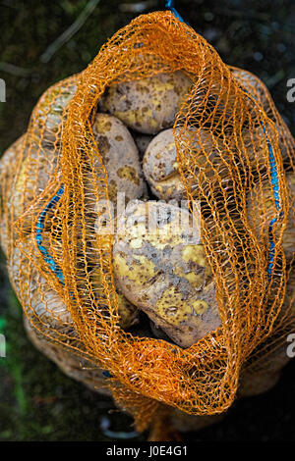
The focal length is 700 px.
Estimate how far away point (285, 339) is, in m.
0.50
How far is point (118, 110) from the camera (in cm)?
48.5
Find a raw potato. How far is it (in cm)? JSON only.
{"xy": [166, 271], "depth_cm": 44.0}
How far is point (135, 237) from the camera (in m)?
0.44
